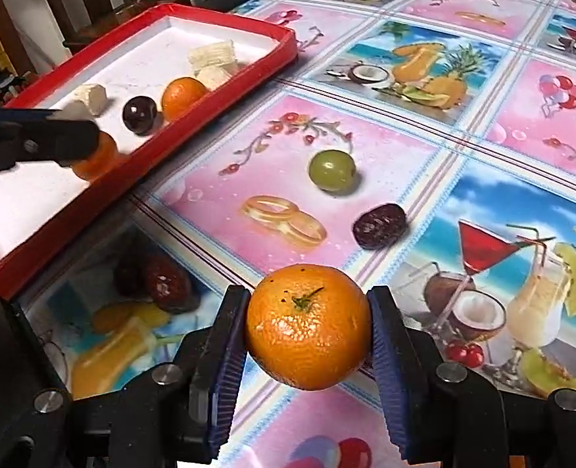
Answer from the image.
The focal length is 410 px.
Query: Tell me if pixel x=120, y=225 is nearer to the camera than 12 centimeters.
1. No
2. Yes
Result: 1
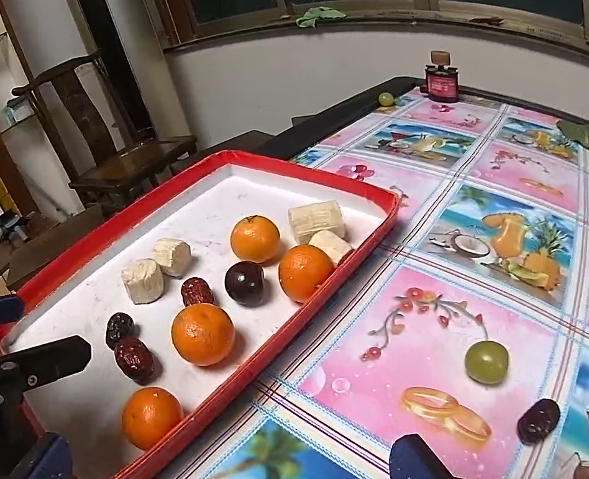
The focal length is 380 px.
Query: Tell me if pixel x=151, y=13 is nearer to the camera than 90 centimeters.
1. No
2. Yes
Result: 1
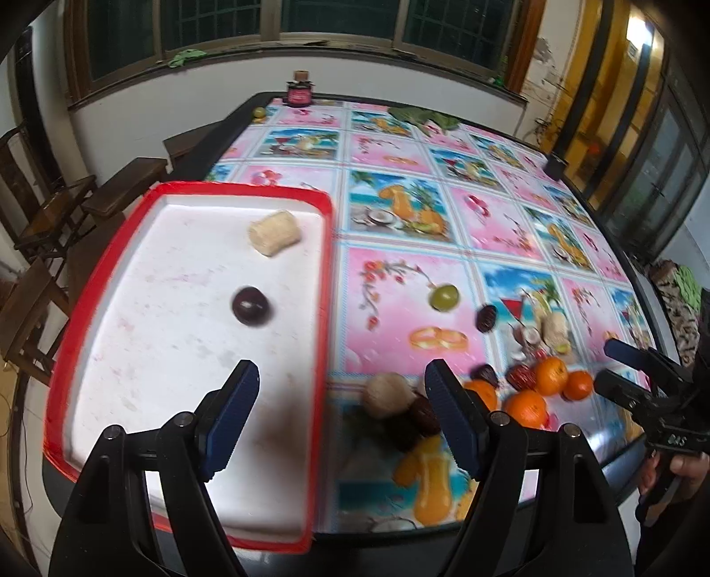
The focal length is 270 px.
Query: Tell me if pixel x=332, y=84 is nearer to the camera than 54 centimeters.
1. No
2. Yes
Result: 1
